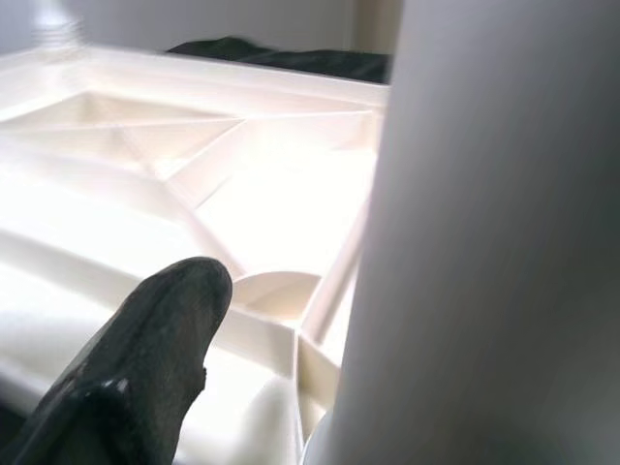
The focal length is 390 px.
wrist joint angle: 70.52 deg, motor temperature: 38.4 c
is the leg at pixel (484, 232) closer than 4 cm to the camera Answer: nope
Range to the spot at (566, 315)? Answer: 5.9 cm
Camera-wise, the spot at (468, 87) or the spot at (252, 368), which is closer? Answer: the spot at (468, 87)
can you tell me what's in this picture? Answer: a close-up of a white piece with raised ribs, with a dark gripper finger at the lower left and a big smooth grey cylinder-like object on the right.
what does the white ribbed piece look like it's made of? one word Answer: plastic
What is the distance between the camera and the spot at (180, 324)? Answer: 7.2 cm
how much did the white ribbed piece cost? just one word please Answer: unknown
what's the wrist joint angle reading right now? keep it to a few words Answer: 70.52 deg
